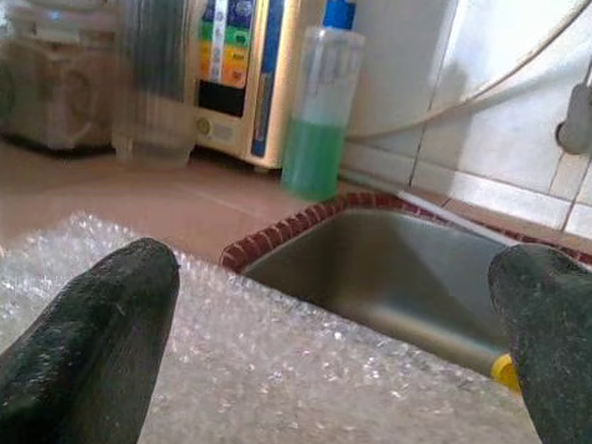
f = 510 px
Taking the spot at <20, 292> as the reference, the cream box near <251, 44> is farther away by 26.8 centimeters.
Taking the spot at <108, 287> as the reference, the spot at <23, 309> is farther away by 16.6 centimeters.
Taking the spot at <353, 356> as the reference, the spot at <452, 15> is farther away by 35.1 centimeters.
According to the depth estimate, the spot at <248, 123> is 54.8 centimeters from the camera.
